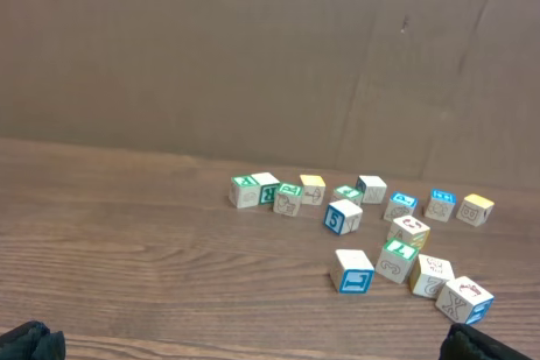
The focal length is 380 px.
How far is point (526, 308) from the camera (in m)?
0.376
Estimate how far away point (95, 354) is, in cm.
27.9
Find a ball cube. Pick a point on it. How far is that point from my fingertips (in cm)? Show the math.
Where the fingertips would meet: pixel (233, 344), depth ≈ 9.5 cm
Ball cube: pixel (465, 301), depth ≈ 33.3 cm
Ahead = object depth − fingertip depth = 33.3 − 9.5 = 23.8 cm
Right of the fingertips ≈ 20.3 cm
Down from the fingertips ≈ 4.6 cm
Distance = √(ahead² + right² + down²) = √(23.8² + 20.3² + 4.6²) = 31.6 cm
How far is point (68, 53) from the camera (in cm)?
57.5
